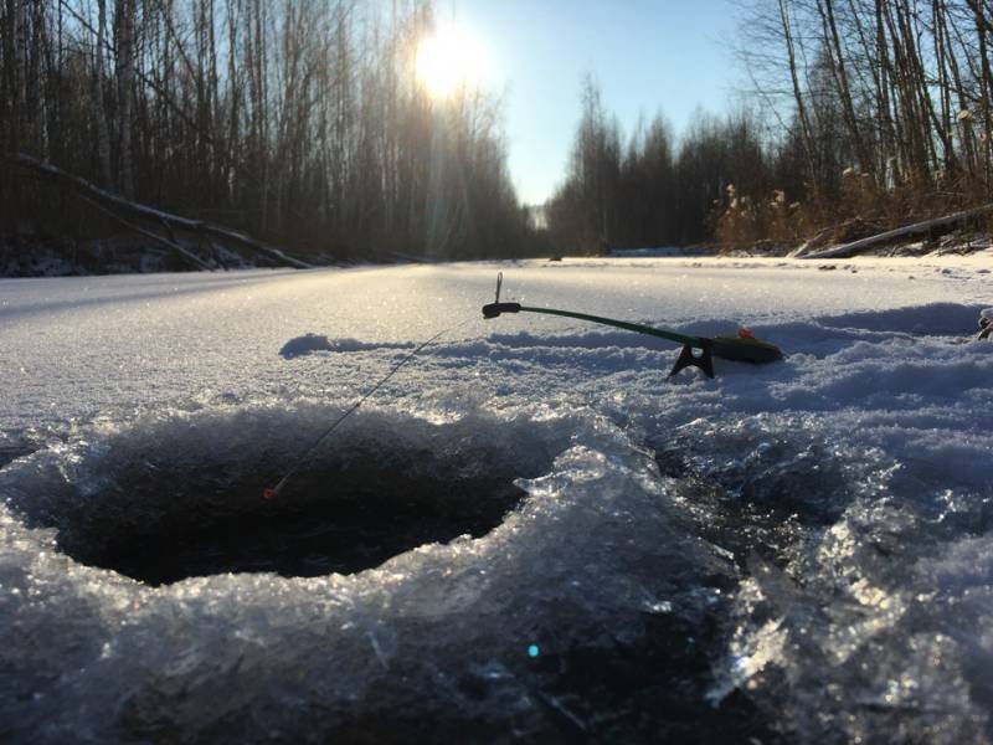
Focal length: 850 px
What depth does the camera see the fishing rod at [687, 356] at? It's 68.9 centimeters away.
